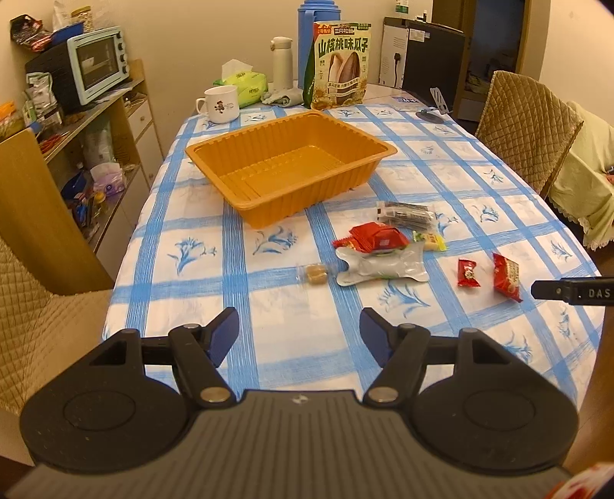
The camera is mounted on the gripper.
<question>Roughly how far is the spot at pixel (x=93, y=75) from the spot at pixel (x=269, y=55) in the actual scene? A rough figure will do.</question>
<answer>32 inches.</answer>
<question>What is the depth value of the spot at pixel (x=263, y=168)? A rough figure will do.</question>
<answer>19 inches.</answer>
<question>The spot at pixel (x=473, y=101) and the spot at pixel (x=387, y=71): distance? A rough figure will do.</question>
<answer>93 inches.</answer>
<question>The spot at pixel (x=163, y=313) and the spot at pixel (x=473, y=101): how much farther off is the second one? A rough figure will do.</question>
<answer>93 inches.</answer>
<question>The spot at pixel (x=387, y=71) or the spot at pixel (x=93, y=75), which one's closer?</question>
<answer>The spot at pixel (x=93, y=75).</answer>
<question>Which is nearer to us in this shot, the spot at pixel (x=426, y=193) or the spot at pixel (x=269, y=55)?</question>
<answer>The spot at pixel (x=426, y=193).</answer>
